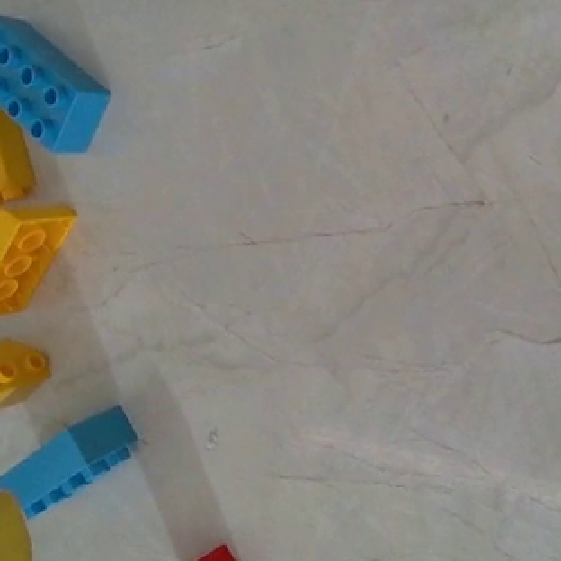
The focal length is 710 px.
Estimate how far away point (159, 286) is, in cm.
31.1
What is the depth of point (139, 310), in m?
0.317
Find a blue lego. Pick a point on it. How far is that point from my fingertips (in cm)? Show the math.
Where the fingertips would meet: at (376, 524), depth ≈ 9.3 cm
Blue lego: at (17, 65), depth ≈ 30.0 cm
Ahead = object depth - fingertip depth = 30.0 - 9.3 = 20.7 cm
Right of the fingertips ≈ -15.1 cm
Down from the fingertips ≈ -11.7 cm
Distance = √(ahead² + right² + down²) = √(20.7² + (-15.1)² + (-11.7)²) = 28.2 cm
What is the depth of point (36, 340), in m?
0.348
